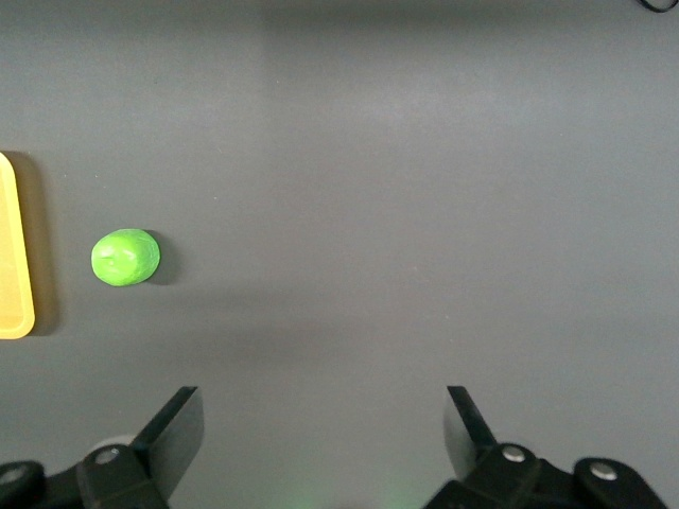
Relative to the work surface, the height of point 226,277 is 0 mm.
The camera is 565 mm above the work surface.
